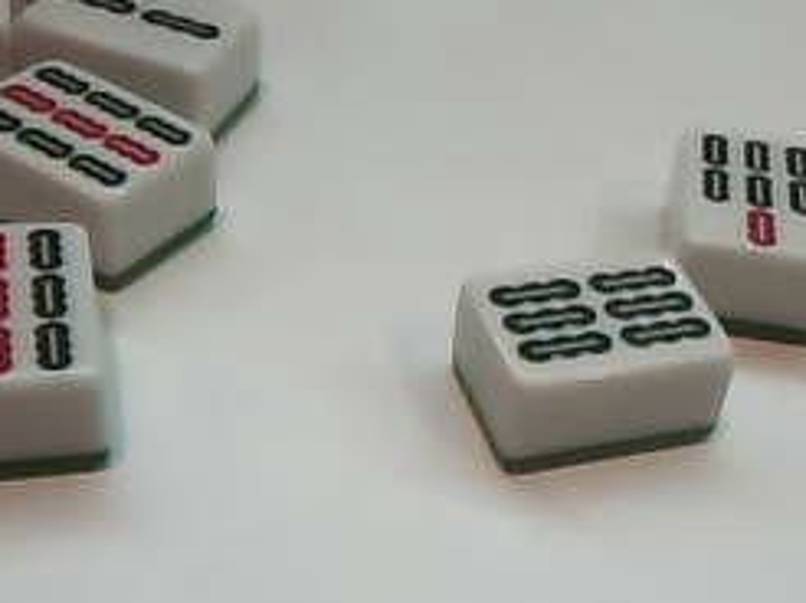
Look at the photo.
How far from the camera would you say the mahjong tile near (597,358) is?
about 10.7 in
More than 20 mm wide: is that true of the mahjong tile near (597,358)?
yes
